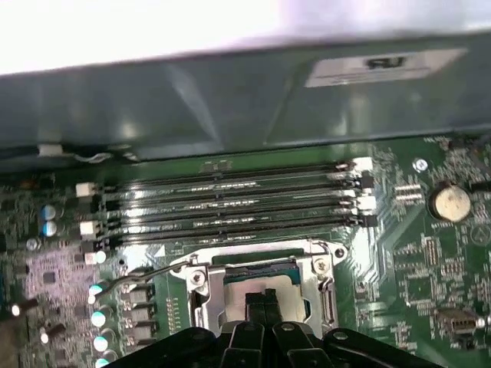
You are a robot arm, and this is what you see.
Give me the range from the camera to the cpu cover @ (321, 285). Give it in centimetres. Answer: Roughly 17.1 centimetres
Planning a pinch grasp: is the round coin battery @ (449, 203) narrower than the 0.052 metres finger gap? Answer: Yes
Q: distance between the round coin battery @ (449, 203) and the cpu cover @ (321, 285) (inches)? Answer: Roughly 3.4 inches
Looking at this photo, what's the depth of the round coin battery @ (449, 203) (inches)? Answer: Roughly 6.7 inches
